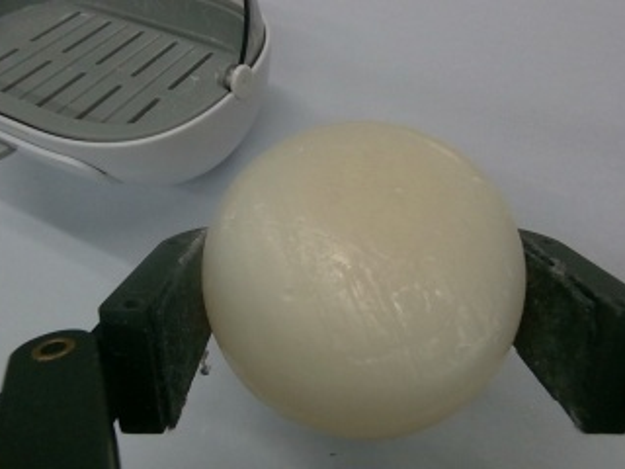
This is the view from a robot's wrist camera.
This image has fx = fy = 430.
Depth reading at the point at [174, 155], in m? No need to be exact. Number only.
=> 0.13
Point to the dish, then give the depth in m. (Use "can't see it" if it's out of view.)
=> [94, 83], 0.15 metres
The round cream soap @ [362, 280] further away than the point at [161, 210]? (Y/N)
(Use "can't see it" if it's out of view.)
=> N
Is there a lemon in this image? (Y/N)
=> N
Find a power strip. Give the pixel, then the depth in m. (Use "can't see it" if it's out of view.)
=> can't see it
